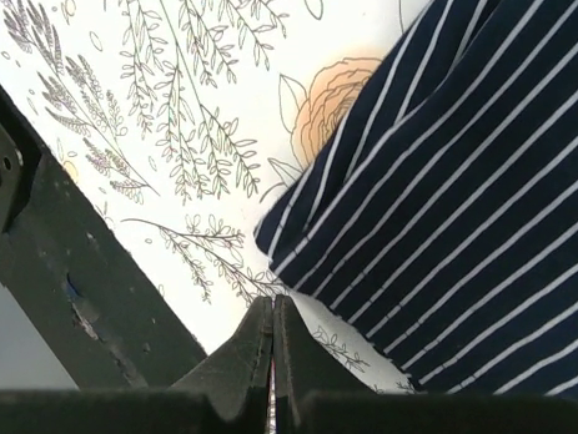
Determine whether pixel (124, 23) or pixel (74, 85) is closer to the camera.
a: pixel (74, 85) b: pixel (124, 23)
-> b
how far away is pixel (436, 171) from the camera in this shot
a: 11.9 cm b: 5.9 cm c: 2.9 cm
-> a
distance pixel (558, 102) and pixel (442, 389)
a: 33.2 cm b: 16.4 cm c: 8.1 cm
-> c
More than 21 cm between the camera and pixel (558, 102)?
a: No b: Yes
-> a
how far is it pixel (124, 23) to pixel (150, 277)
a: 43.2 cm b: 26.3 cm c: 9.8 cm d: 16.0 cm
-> c
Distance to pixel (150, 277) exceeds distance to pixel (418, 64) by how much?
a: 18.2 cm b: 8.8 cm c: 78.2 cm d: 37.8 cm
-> b
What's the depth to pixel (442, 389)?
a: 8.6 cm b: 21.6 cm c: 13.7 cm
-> c
